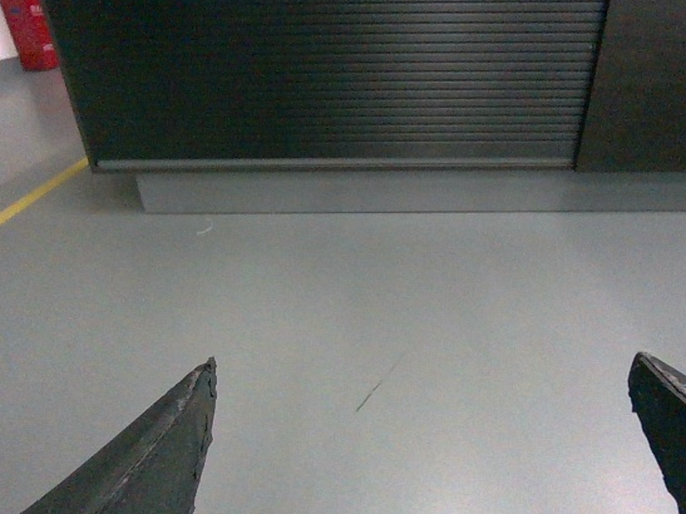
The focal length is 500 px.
Query: I want to know how far point (389, 102) is from point (72, 510). (in m)
Result: I'd say 1.32m.
Query: Between point (557, 88) and point (568, 157), how far is it (m)?
Result: Somewhere around 0.19m.
Query: Of the two, point (646, 406) and point (568, 157), which is closest to the camera?
Result: The closer one is point (646, 406).
Query: Report the depth value at point (597, 45). (in m)
Result: Close to 1.19m.
